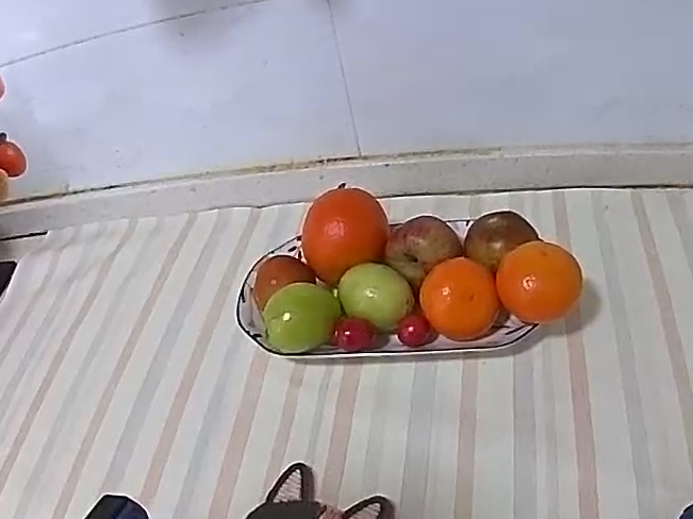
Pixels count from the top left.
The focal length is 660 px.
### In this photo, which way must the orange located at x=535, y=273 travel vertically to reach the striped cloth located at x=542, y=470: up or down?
down

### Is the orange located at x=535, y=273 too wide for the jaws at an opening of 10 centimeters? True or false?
False.

